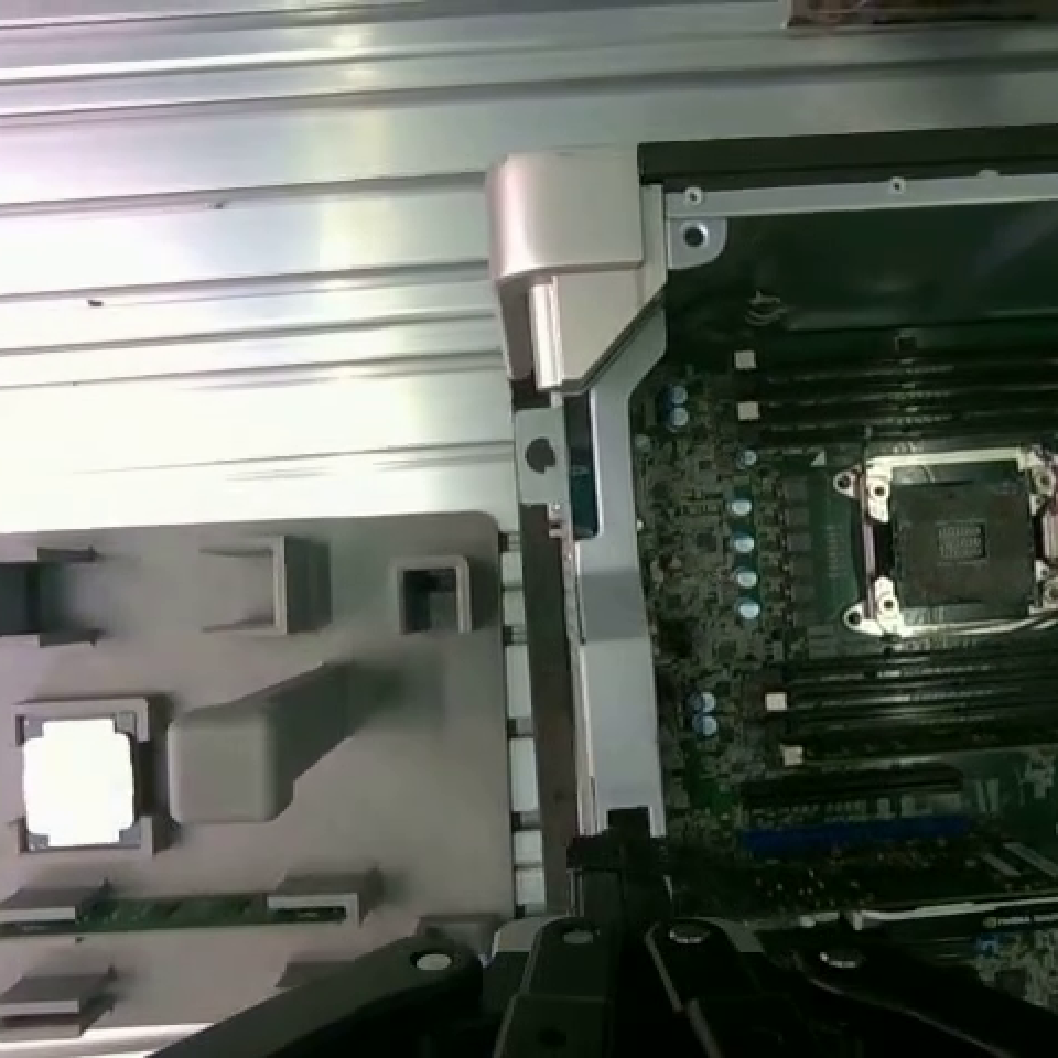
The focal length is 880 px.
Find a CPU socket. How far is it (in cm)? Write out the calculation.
Pixel: (955, 534)
Edge pixels: (860, 549), (1052, 536)
Size in pixels = √((1052 − 860)² + (549 − 536)²) = 192 px
Real size ≈ 8.0 cm
Depth = focal length × real size / size in pixels = 880 × 8.0 / 192 = 36.7 cm
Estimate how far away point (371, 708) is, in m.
0.365
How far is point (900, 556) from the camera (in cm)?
35.7
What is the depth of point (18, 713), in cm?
35.0
